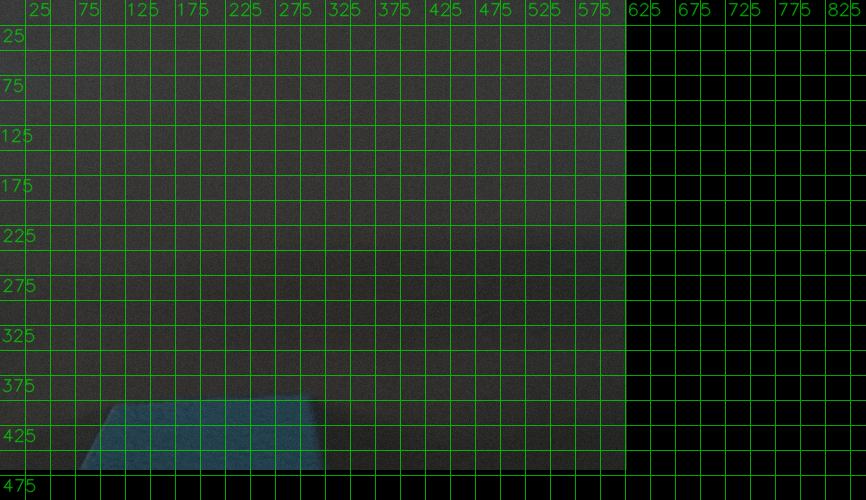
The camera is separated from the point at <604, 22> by 218 mm.
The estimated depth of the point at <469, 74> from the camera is 217 mm.
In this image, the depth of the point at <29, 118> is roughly 209 mm.
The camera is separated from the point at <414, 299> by 223 mm.
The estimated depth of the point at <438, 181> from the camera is 220 mm.
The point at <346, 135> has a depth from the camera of 216 mm.
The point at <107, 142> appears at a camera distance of 211 mm.
